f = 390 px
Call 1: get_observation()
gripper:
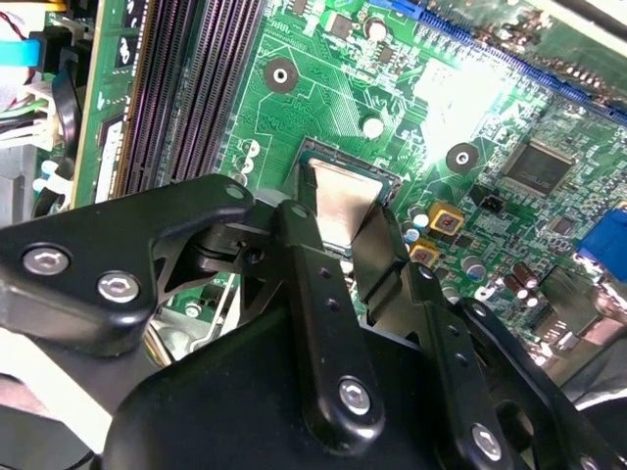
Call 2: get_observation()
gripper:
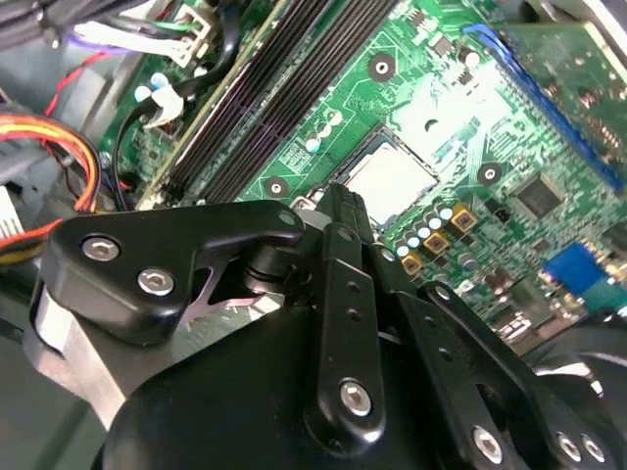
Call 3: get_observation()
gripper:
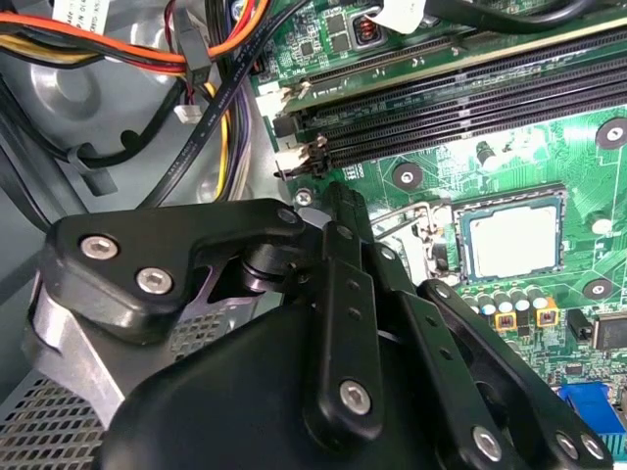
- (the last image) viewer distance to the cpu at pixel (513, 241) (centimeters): 16.2
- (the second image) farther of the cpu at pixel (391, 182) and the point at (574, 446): cpu at pixel (391, 182)
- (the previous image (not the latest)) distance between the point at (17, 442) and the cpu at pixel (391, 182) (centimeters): 22.2
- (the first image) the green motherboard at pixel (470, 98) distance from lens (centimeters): 13.8
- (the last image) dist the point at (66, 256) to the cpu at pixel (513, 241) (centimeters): 15.9
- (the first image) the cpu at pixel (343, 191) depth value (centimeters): 15.2
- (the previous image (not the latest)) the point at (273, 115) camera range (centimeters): 17.5
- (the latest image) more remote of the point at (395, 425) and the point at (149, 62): point at (149, 62)
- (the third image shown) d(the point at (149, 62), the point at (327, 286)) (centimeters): 7.7
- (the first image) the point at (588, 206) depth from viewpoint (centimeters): 15.7
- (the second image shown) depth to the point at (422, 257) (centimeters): 21.7
